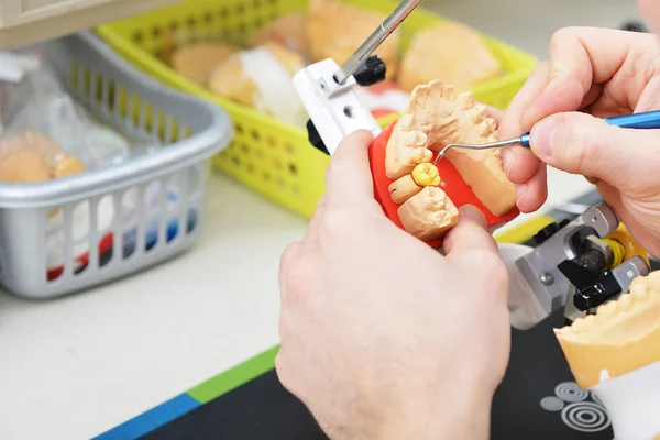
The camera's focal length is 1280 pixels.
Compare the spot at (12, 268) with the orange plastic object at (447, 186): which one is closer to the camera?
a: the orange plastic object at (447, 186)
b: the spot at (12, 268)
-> a
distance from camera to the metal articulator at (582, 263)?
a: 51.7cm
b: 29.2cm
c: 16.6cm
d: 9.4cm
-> a
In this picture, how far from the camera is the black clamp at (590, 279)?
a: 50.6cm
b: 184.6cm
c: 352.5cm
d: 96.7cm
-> a
